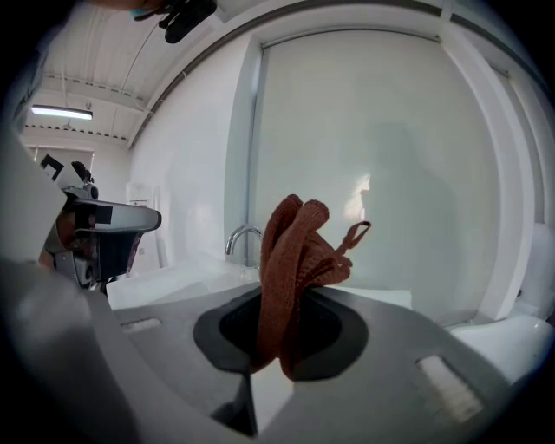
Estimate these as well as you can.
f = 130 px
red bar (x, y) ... not found
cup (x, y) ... not in this picture
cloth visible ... Y
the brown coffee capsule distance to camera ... no brown coffee capsule visible
